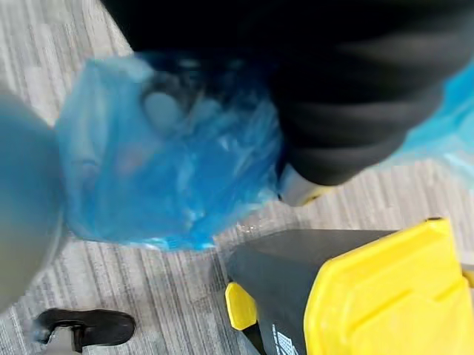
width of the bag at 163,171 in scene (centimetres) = 7.7
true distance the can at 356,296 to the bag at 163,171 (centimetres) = 28.5
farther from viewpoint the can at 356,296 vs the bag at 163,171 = can
